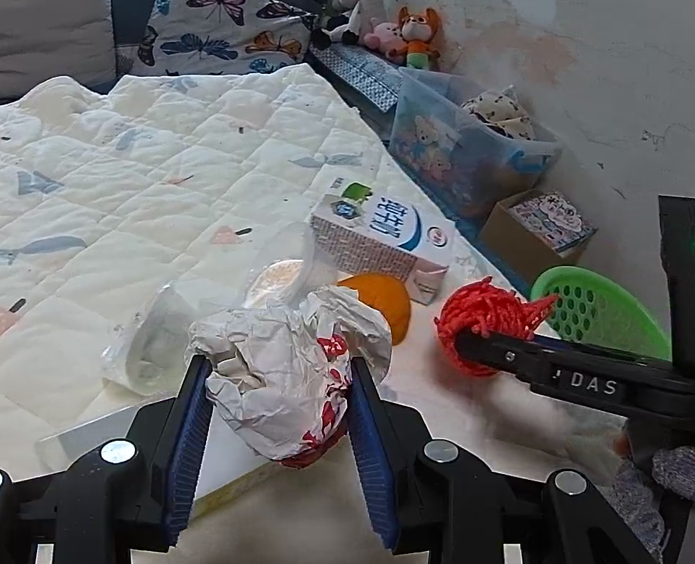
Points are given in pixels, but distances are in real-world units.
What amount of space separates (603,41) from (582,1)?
128 millimetres

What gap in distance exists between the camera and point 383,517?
0.073 m

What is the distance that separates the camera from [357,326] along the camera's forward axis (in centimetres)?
12.5

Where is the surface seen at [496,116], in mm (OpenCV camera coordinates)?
(398, -415, 1055)

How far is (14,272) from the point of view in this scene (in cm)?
24.1

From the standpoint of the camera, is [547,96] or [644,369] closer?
[644,369]

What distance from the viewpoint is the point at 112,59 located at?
3.940 ft

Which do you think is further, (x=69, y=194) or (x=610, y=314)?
(x=610, y=314)

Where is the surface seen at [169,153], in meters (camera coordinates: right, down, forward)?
(-0.171, -0.126, 0.398)

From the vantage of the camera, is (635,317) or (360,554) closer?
(360,554)

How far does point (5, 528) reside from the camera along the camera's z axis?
0.048 meters

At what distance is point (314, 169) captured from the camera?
449mm

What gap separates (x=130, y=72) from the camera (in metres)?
1.268

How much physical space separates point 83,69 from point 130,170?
1.154 metres

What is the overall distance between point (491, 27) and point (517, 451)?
132.4 cm

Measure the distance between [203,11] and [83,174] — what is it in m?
1.253

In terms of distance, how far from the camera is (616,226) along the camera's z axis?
3.293 feet

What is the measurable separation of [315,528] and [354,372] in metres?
0.131

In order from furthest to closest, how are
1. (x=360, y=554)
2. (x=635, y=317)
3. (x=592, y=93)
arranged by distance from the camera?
1. (x=592, y=93)
2. (x=635, y=317)
3. (x=360, y=554)

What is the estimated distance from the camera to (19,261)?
0.250 m

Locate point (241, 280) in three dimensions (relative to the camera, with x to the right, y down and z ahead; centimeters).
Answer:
(-7.3, -0.1, 30.5)

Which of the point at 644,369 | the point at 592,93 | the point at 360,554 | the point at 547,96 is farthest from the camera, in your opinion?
the point at 547,96

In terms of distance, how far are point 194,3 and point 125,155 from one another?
1217 mm
